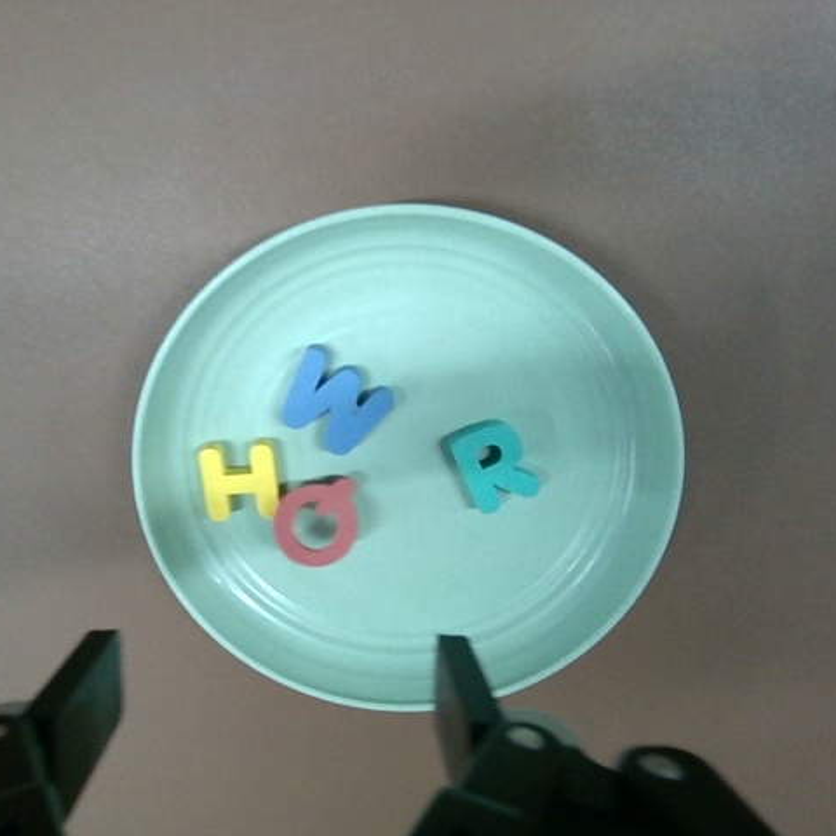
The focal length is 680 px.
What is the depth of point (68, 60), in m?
0.239
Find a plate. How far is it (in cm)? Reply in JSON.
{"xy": [467, 323], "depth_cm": 24.7}
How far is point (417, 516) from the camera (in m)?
0.274
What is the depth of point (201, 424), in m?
0.264
